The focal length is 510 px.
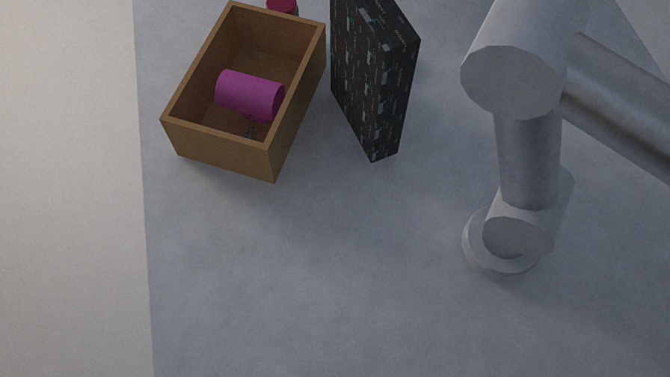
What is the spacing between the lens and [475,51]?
1.629 ft

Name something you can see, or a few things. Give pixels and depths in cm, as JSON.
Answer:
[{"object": "box", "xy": [372, 70], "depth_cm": 78.3}, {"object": "mug", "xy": [249, 96], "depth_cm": 92.6}]

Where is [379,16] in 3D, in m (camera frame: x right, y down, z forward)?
(0.064, -0.247, 0.739)

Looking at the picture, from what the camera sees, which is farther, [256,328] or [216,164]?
[216,164]

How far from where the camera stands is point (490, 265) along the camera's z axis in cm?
85.1

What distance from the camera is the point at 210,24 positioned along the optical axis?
1.145m

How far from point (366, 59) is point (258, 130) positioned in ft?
1.017

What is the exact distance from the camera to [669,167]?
0.479m

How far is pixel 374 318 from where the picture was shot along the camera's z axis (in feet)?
2.775

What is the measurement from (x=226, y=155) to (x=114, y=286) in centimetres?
81.5

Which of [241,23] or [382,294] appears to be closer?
[382,294]

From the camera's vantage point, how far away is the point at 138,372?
1.396 meters

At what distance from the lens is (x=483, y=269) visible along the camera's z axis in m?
0.859

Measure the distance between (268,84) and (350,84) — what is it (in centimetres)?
14.9

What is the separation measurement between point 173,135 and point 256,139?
15.9 centimetres

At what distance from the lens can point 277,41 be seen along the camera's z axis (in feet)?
3.468

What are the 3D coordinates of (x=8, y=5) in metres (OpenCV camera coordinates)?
(-1.285, -0.720, 2.026)

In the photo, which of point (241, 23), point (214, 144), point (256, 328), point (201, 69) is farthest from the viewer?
point (241, 23)
